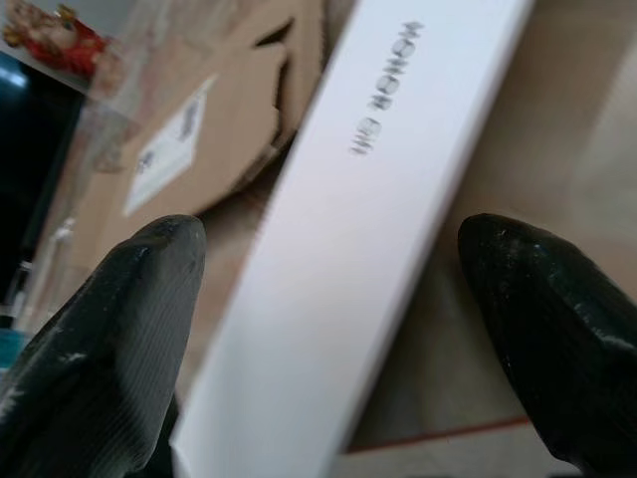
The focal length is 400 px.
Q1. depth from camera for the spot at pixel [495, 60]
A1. 8.7 cm from the camera.

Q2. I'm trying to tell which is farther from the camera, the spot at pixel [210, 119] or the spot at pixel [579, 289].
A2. The farther one is the spot at pixel [210, 119].

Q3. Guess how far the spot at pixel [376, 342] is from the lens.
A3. Approximately 8.9 cm.

